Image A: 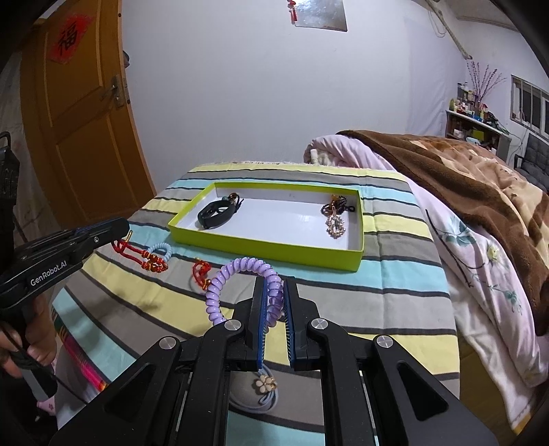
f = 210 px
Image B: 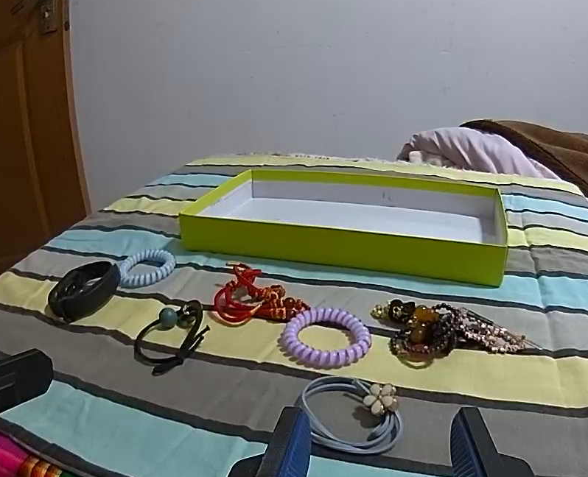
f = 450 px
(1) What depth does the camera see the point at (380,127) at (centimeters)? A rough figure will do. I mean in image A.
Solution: 141
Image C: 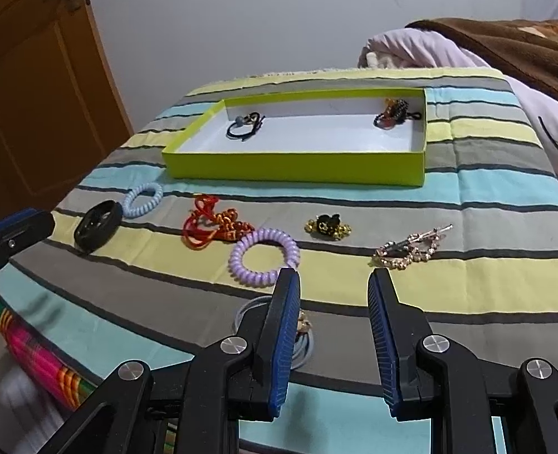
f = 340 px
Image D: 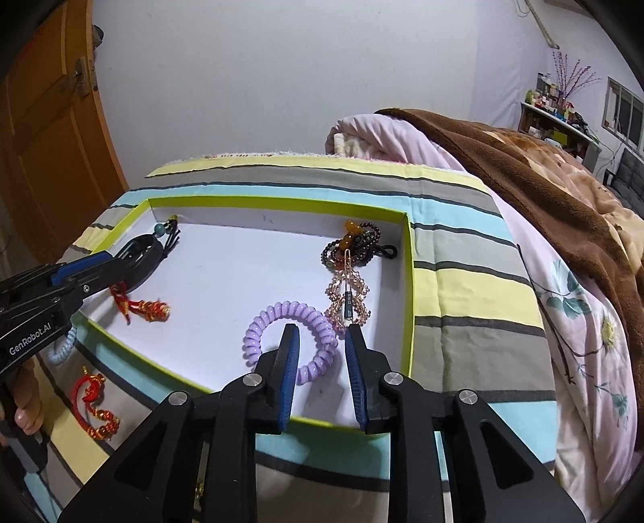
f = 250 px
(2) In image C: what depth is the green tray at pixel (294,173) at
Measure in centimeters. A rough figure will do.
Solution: 31
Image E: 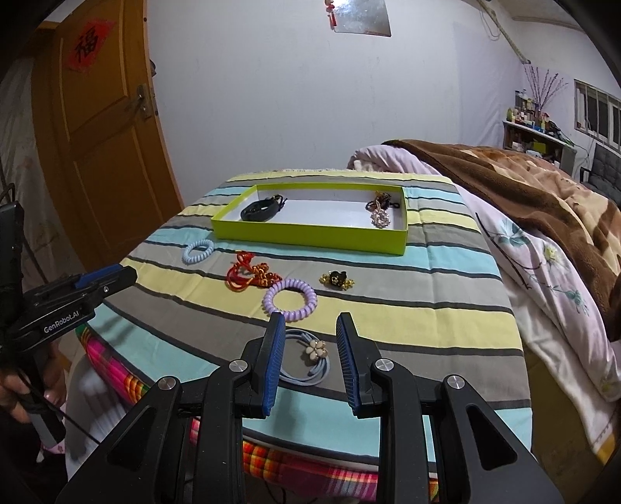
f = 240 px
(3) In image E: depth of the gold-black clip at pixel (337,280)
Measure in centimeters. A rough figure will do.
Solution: 24
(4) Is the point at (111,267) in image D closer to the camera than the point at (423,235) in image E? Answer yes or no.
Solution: Yes
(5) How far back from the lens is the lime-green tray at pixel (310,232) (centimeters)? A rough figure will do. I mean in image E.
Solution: 29
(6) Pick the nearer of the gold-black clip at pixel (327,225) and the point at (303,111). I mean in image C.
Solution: gold-black clip at pixel (327,225)
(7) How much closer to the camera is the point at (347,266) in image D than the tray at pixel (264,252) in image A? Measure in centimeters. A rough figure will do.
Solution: 9
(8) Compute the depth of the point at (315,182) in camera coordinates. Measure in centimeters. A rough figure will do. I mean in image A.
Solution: 43
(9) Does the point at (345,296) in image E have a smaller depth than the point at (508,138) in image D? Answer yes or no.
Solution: Yes
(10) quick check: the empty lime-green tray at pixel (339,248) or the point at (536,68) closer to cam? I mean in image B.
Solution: empty lime-green tray at pixel (339,248)
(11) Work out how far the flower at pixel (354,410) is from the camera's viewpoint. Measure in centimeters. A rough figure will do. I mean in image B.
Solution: 21
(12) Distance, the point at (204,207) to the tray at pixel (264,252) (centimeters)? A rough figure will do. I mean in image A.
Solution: 18
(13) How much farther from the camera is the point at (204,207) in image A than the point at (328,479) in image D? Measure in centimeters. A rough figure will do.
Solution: 30
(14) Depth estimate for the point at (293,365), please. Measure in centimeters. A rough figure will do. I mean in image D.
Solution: 10
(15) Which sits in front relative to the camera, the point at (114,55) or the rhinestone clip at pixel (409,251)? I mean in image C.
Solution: rhinestone clip at pixel (409,251)
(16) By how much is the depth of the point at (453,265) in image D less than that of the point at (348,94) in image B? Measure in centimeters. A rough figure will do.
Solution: 132
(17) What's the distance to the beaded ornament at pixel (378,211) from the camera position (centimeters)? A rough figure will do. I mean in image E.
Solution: 35
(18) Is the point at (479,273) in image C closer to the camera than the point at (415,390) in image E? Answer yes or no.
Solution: No
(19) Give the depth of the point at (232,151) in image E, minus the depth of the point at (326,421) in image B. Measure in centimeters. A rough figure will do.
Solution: 108
